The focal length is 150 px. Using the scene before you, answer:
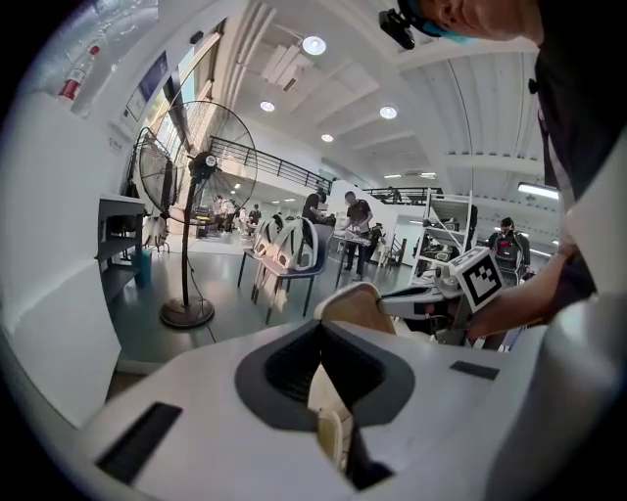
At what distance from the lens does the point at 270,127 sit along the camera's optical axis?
4.755m

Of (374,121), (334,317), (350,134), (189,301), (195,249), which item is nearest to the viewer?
(334,317)

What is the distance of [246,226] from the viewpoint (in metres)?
5.210

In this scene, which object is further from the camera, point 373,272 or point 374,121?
point 374,121

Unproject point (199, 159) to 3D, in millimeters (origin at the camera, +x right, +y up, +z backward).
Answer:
(-699, 519, -662)

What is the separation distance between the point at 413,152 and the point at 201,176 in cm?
694.5

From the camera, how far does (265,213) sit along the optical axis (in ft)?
20.294

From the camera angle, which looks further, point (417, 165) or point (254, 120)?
point (417, 165)

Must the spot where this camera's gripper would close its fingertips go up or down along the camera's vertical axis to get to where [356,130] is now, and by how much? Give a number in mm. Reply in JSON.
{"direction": "up", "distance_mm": 4744}

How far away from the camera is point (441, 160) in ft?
6.006

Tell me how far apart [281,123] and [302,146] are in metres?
1.314

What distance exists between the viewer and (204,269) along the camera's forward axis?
1627 mm

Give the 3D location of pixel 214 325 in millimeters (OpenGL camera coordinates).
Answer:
(-710, -547, -825)

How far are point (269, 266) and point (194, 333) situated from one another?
0.704 metres

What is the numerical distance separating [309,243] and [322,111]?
5977mm

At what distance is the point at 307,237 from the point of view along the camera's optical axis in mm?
1113

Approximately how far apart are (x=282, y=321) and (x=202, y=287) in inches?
35.98

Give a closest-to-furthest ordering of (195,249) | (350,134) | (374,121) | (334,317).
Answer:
(334,317) → (195,249) → (374,121) → (350,134)

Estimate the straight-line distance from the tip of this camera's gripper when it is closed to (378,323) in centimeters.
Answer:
17.4

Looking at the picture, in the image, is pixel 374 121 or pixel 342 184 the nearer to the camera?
pixel 374 121

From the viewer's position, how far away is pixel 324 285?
6.793 ft

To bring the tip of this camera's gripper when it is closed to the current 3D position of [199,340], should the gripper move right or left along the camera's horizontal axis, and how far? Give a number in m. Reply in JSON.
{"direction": "left", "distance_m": 0.716}

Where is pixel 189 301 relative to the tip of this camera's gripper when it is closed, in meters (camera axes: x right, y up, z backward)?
(-0.977, -0.369, -0.767)

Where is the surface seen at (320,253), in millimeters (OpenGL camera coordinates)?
(36, -59, -1209)

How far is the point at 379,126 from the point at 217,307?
21.901 ft

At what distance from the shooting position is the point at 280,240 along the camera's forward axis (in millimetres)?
1141

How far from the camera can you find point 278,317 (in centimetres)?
112.6
